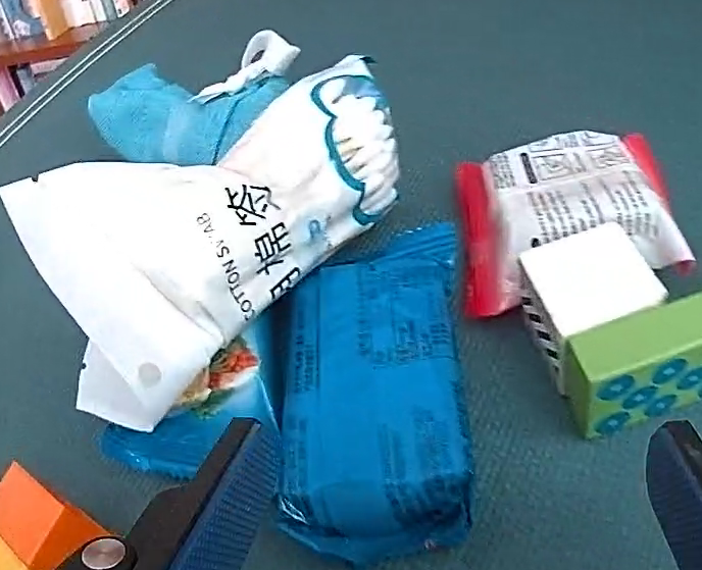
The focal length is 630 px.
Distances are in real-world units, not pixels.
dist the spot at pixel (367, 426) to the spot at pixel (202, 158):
138 millimetres.
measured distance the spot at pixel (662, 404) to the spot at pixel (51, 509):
156 millimetres.
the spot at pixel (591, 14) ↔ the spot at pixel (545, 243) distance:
205 millimetres.
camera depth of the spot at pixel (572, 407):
151 millimetres.
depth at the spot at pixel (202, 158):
237 millimetres.
